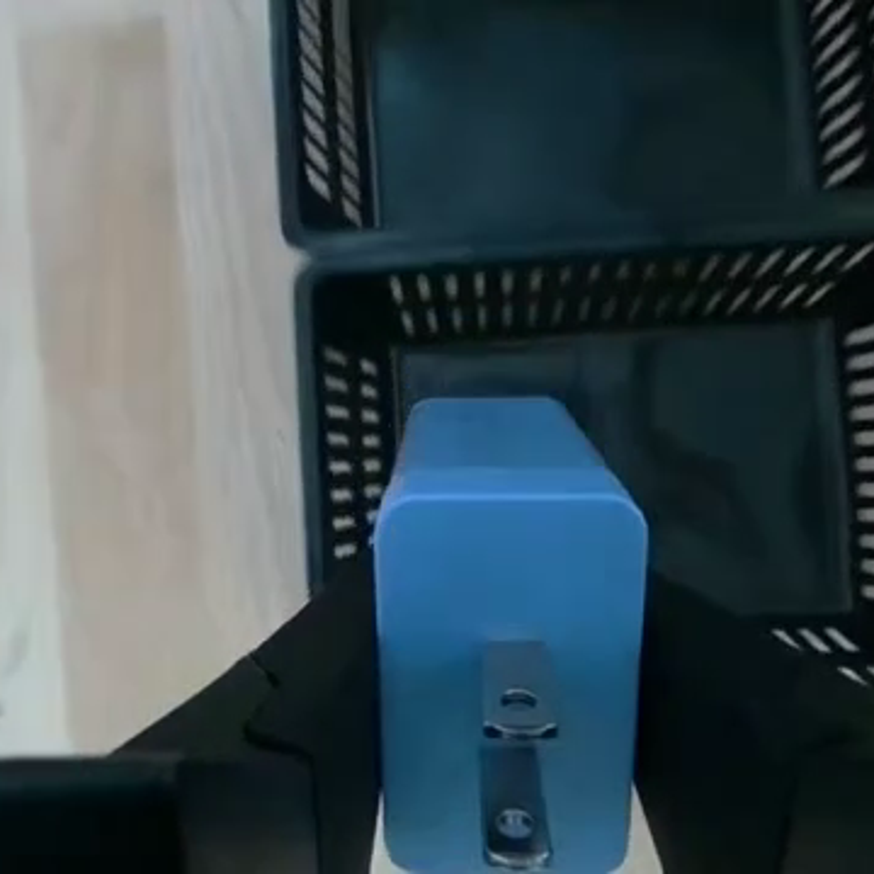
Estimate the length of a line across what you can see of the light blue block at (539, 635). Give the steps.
Actual size ≈ 2.7 cm
Edge pixels: (381, 633), (640, 637)
Size in pixels = √((640 − 381)² + (637 − 633)²) = 259 px
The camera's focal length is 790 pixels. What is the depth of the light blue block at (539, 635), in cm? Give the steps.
Distance = focal length × actual size ÷ size in pixels = 790 × 2.7 ÷ 259 = 8.2 cm
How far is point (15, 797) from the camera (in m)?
0.04
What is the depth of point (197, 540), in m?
0.24
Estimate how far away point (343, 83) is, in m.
0.22
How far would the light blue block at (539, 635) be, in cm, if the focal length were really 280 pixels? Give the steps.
Distance = focal length × actual size ÷ size in pixels = 280 × 2.7 ÷ 259 = 2.9 cm
